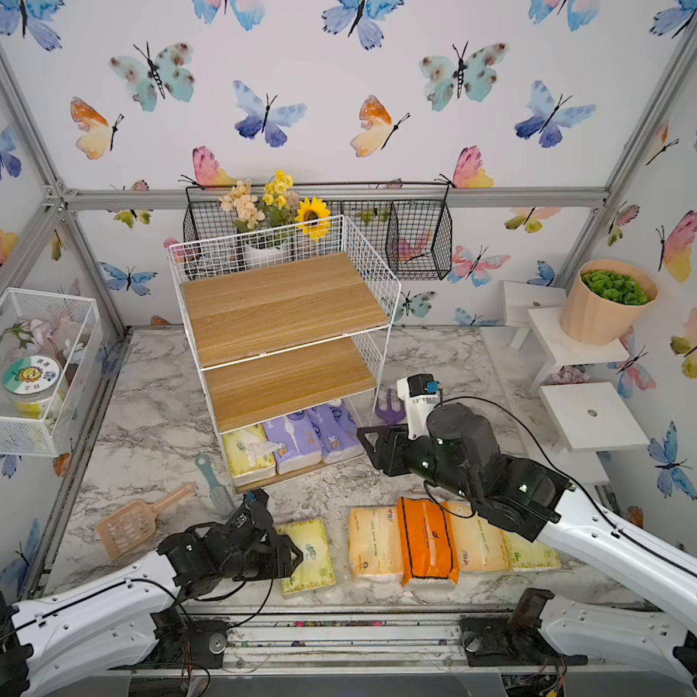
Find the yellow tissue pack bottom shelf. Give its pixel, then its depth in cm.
(249, 450), 90.9 cm
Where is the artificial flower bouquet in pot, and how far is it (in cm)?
(268, 216), 86.5 cm
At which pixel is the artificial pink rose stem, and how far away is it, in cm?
(63, 337), 80.0 cm
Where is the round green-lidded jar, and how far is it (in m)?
(31, 380), 0.659 m
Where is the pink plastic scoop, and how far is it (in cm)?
(134, 525), 88.8 cm
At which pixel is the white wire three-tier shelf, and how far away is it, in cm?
(292, 320), 66.9 cm
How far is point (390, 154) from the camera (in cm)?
90.0
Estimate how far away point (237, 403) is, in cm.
77.9
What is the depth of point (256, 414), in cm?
76.3
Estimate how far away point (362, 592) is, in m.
0.811
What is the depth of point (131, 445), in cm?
100.0
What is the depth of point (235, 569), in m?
0.667
